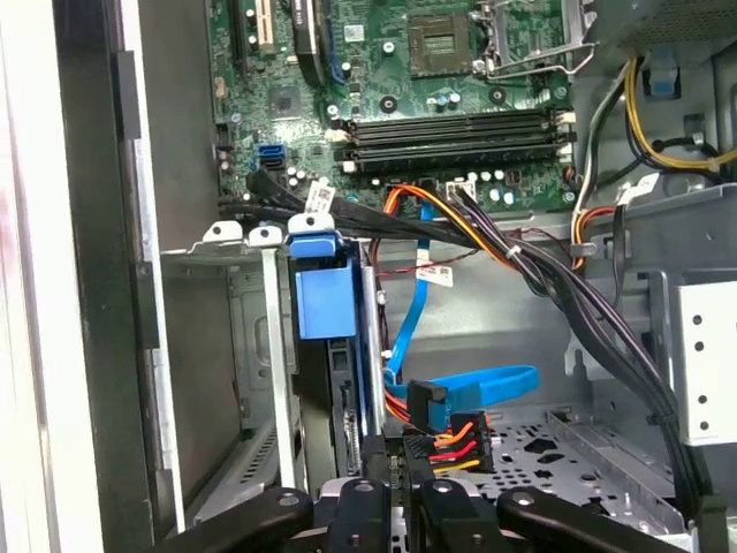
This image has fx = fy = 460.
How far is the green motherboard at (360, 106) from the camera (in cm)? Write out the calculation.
Actual size ≈ 24.6 cm
Edge pixels: (214, 106), (569, 106)
Size in the image = 569 - 214 = 355 px
Distance from the camera = focal length × actual size / size in the image = 460 × 24.6 / 355 = 31.9 cm
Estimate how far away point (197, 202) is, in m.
0.27
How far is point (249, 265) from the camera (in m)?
0.33
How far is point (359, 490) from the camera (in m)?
0.11
